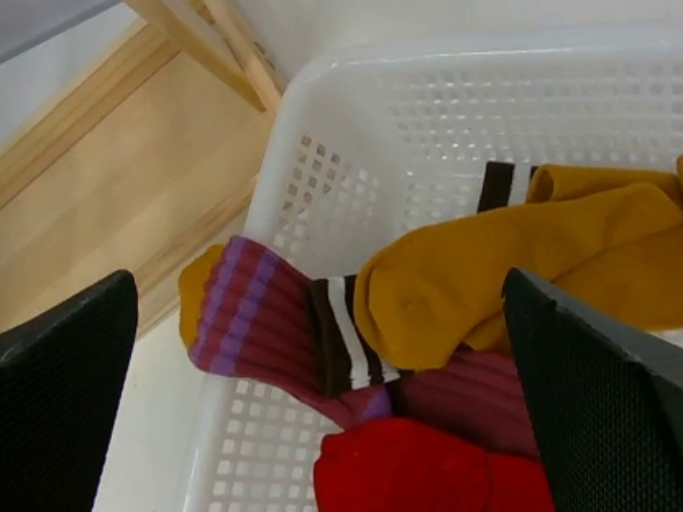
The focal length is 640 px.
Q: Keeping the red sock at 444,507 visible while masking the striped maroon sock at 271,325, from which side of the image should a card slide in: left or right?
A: left
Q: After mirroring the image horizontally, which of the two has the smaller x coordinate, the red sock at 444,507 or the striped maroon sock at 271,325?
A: the red sock
